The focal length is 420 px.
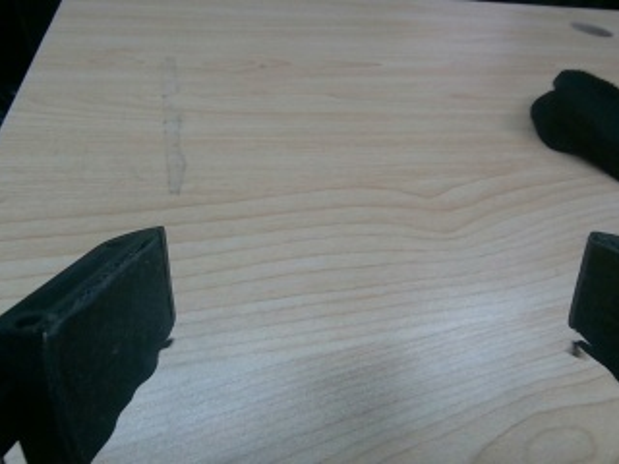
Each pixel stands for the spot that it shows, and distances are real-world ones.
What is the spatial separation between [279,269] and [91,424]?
10.2 centimetres

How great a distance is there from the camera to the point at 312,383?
0.427 feet

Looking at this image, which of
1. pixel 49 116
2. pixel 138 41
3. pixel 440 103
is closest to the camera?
pixel 49 116

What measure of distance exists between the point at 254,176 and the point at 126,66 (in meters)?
0.141

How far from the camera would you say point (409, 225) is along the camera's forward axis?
0.622 ft

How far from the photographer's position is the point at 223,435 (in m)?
0.117

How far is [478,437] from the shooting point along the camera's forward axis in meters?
0.122

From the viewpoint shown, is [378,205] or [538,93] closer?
[378,205]

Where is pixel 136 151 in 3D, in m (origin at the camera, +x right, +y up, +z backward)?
(-0.085, 0.039, -0.209)

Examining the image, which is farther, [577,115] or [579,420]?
[577,115]

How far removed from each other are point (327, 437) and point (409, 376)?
34 mm

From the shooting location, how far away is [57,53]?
0.277 metres

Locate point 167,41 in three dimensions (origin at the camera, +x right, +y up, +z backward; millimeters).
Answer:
(-104, 140, -312)

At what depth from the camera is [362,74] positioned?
0.306 m

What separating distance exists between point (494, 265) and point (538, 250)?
0.028m

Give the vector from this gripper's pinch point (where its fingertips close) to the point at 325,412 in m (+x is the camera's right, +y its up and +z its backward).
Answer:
(-0.012, -0.047, -0.012)

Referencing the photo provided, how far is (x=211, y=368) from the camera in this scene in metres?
0.131

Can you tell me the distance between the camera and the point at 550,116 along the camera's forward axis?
255mm

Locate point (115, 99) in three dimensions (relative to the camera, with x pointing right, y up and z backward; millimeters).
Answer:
(-110, 75, -242)

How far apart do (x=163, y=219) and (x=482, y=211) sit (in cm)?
14.8

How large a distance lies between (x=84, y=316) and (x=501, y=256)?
6.57 inches

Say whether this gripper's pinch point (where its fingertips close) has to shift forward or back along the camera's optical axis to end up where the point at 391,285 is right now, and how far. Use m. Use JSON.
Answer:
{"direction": "forward", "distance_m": 0.051}

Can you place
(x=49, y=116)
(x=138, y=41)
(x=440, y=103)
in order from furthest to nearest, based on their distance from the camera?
(x=138, y=41) > (x=440, y=103) > (x=49, y=116)

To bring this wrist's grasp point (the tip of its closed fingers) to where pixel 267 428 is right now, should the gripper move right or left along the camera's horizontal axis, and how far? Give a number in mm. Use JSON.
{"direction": "left", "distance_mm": 28}

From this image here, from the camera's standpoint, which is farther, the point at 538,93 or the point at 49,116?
the point at 538,93

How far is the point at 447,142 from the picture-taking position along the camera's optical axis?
9.76 inches

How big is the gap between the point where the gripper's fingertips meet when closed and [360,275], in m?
0.054
